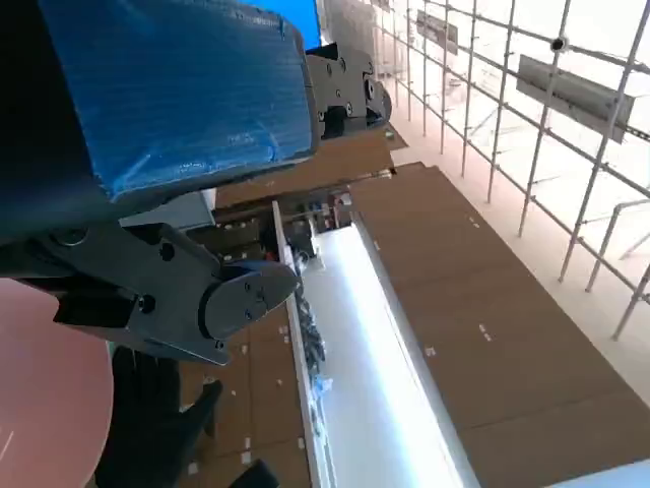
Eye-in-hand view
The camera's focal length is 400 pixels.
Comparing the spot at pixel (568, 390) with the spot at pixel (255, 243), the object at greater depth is the spot at pixel (255, 243).
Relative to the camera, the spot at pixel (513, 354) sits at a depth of 2.27 m.
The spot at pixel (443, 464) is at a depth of 2.14 m.
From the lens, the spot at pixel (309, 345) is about 2.76 m away.
